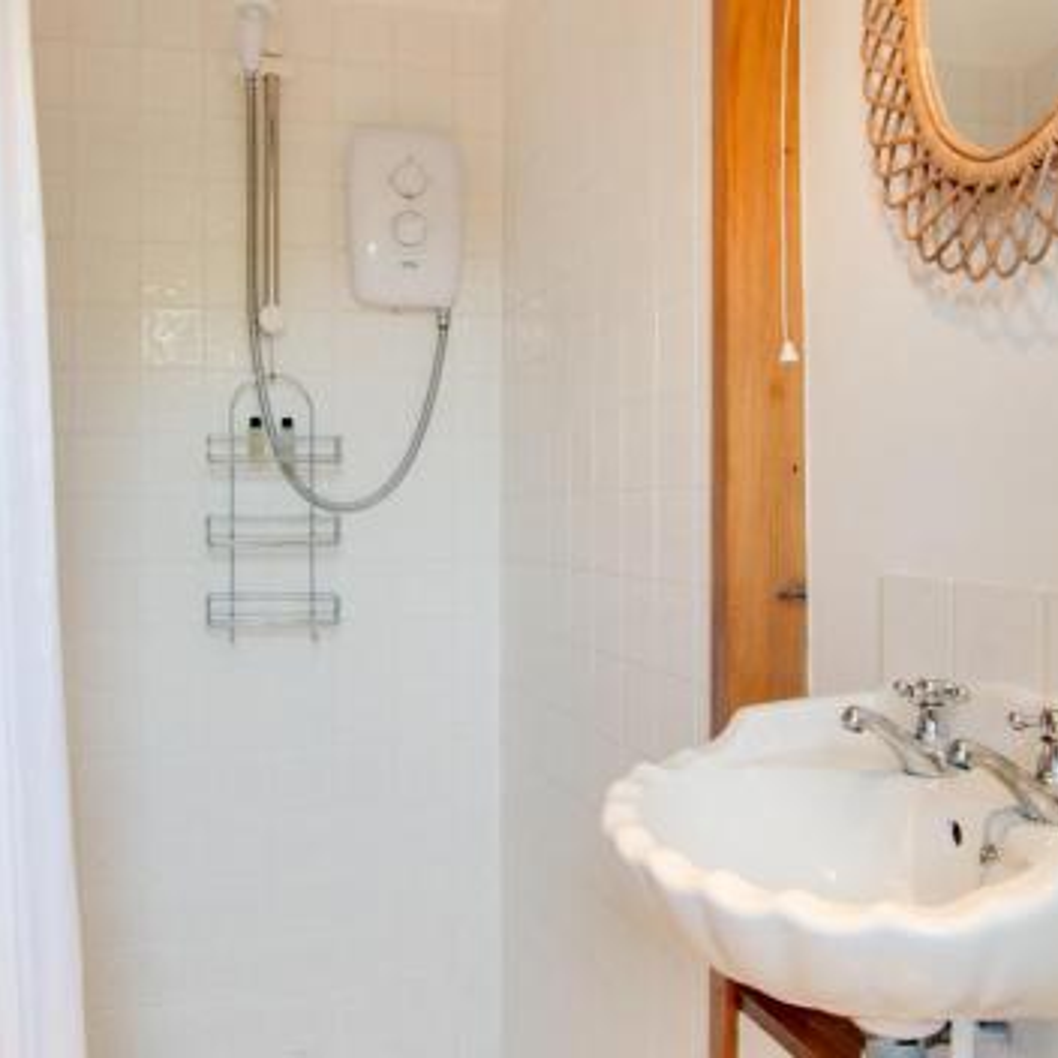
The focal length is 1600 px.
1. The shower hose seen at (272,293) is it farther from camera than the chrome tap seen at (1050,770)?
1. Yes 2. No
1
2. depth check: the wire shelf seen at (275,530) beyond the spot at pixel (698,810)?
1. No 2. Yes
2
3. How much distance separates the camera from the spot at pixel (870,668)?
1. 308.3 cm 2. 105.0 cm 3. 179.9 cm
3
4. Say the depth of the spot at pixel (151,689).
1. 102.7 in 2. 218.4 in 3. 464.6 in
1
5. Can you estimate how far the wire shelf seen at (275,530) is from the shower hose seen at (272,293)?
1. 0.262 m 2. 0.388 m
2
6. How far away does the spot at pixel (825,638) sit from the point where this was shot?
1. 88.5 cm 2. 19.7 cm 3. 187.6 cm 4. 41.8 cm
3
